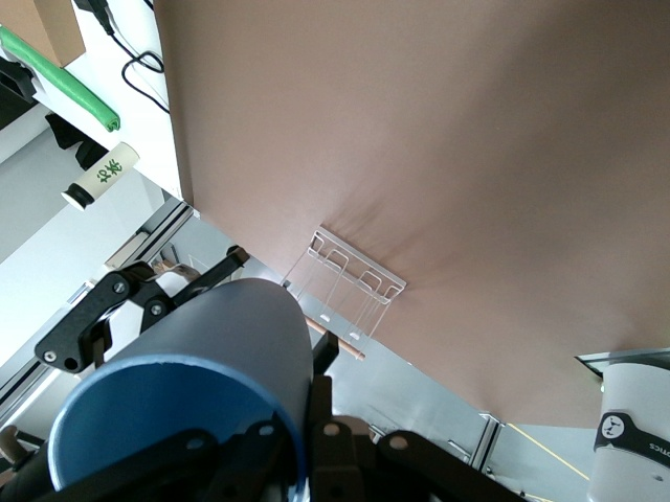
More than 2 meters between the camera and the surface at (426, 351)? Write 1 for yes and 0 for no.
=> 0
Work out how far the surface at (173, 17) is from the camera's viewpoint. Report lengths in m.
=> Around 0.622 meters
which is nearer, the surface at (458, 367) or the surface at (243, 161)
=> The surface at (243, 161)
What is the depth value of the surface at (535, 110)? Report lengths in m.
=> Around 0.429 meters
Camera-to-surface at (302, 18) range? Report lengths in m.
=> Around 0.496 meters
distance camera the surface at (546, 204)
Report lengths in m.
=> Around 0.518 meters
